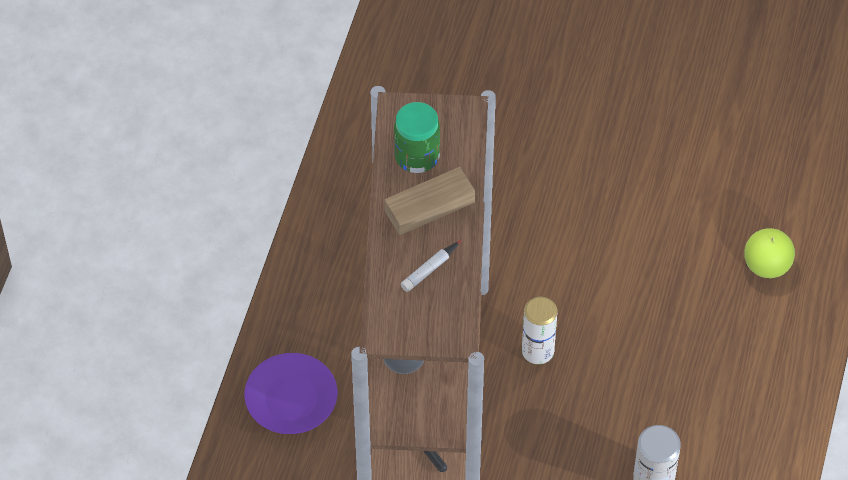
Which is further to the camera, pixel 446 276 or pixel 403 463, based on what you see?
pixel 403 463

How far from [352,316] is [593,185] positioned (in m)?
0.480

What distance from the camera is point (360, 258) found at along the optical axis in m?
4.548

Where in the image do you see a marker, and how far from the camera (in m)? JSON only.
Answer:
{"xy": [428, 267], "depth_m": 3.870}

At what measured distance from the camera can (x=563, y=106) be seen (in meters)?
4.713

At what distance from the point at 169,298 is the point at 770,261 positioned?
1500mm

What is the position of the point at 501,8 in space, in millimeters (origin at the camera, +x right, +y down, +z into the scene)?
(137, -410, 4826)

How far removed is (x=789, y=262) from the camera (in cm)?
448.3

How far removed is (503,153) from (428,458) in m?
0.607

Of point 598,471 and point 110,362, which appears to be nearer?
point 598,471

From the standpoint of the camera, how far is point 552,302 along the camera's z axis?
434.7 cm

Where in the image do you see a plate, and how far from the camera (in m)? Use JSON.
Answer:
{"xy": [290, 393], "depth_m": 4.406}

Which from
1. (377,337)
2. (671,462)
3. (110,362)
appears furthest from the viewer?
(110,362)

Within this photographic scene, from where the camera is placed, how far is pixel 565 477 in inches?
170.45

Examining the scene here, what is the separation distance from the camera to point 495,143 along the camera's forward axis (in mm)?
4672

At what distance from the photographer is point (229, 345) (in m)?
5.447

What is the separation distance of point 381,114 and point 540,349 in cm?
57.1

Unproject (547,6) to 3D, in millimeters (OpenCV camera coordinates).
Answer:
(219, -413, 4828)

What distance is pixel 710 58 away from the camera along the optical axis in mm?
4767
